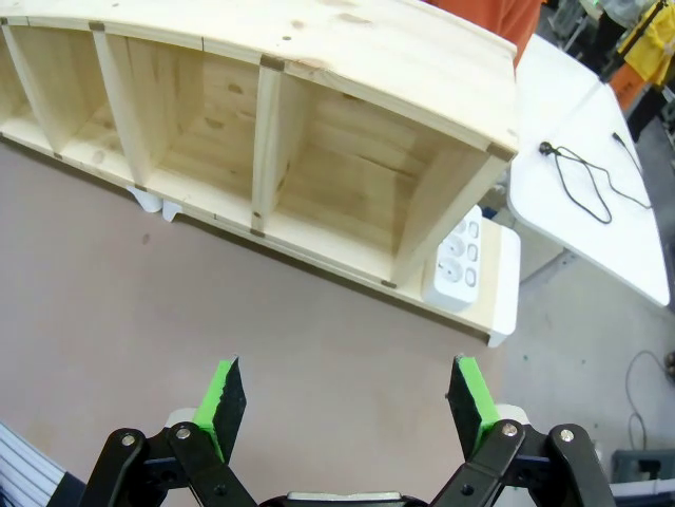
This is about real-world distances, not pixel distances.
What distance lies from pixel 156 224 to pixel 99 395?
268 millimetres

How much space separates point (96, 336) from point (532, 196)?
878 millimetres

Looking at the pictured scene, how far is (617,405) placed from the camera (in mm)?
1592

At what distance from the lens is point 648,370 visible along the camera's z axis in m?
1.75

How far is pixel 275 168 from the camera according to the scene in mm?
411

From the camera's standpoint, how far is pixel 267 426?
0.45 metres

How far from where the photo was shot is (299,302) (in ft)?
1.76

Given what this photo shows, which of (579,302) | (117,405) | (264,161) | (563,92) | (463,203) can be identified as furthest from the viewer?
(579,302)

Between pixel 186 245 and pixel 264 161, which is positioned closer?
pixel 264 161

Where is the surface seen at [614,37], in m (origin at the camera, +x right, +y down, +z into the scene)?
(2.853, -2.320, 2.676)

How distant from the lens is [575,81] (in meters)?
1.21

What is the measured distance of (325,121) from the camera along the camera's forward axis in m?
0.53

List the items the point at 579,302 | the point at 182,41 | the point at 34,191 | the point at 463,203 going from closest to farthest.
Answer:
the point at 182,41, the point at 463,203, the point at 34,191, the point at 579,302

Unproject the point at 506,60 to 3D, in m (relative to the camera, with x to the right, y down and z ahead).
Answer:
(0.180, -0.214, 0.339)

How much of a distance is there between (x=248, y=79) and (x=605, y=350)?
7.132ft

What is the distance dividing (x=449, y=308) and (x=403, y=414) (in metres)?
0.16

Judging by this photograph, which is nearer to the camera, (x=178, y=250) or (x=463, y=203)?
(x=463, y=203)

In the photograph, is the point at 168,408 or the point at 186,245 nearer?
the point at 168,408

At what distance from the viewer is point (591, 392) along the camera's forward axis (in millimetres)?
1593

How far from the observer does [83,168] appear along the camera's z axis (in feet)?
1.62

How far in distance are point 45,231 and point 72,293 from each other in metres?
0.13

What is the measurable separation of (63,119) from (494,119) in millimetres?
592

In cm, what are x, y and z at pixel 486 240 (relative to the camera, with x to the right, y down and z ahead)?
(24.7, -3.7, 60.2)
